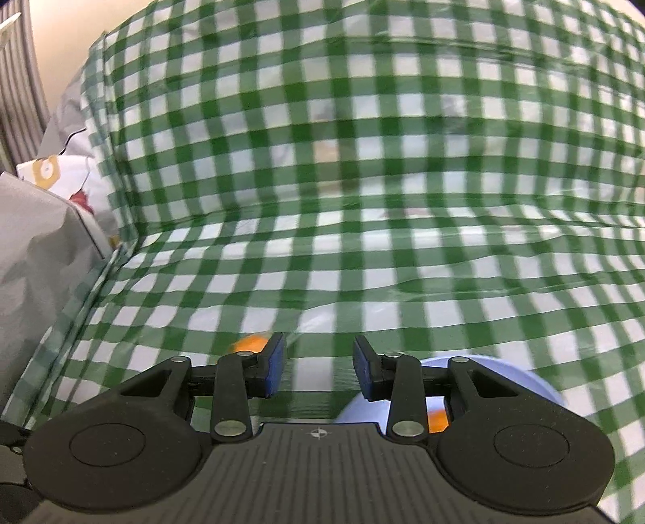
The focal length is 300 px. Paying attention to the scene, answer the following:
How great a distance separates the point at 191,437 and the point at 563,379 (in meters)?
0.294

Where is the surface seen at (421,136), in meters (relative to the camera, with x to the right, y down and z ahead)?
(0.138, -0.181, 0.366)

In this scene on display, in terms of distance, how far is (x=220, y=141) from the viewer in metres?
0.394

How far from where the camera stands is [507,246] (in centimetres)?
32.0

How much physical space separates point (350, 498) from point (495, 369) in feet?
0.700

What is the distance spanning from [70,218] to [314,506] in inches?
18.23

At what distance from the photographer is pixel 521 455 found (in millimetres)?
41

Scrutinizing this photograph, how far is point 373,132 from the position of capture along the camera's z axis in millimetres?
374

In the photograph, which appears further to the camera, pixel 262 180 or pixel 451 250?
pixel 262 180

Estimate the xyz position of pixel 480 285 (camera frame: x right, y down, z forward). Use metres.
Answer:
(0.170, 0.016, 0.288)

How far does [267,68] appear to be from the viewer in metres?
0.331

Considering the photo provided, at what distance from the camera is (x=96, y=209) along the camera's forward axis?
14.53 inches

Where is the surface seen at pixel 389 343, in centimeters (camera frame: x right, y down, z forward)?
(6.1, 6.6, 25.8)

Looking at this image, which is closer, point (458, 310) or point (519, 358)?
point (519, 358)

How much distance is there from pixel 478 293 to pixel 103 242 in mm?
528

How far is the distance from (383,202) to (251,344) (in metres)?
0.282

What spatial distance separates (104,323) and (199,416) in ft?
0.697

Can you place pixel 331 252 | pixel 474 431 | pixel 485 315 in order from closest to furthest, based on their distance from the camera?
1. pixel 474 431
2. pixel 485 315
3. pixel 331 252

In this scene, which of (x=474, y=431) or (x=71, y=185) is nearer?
(x=474, y=431)

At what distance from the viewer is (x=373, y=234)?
36.4cm

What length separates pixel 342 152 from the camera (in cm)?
39.3

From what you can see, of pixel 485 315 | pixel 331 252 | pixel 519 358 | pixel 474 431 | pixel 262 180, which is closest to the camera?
pixel 474 431

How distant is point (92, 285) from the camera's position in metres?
0.355
